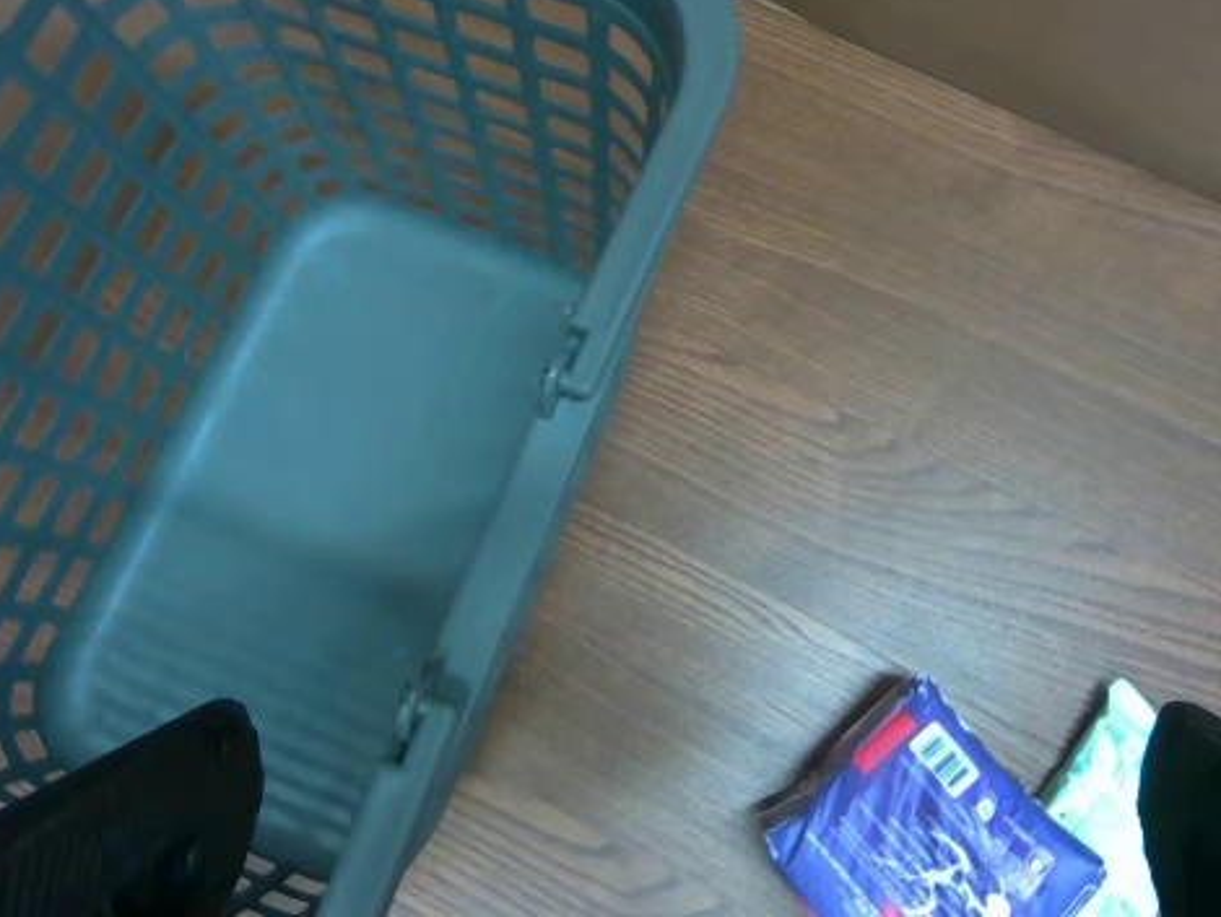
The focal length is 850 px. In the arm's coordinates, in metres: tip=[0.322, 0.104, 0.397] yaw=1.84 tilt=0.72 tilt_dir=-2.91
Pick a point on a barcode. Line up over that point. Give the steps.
Barcode: pixel (933, 746)
Where the gripper would land: (655, 693)
Gap right in the picture ≈ 0.141 m
Gap up in the picture ≈ -0.023 m
Picture right, in the arm's axes = (cos(yaw), sin(yaw)) = (cos(1.84), sin(1.84)) = (-0.266, 0.964)
Picture up, in the arm's axes = (-sin(yaw), cos(yaw)) = (-0.964, -0.266)
Move = gap right × picture right + gap up × picture up = 0.141 × (-0.266, 0.964) + (-0.023) × (-0.964, -0.266) = (-0.015, 0.142) m
Target = tip + move = (0.322, 0.104) + (-0.015, 0.142) = (0.307, 0.246) m
Length of the move = √((-0.015)² + 0.142²) = 0.143 m
Lined up to begin with (within 0.02 m)? 0.143 ≥ 0.02, so no
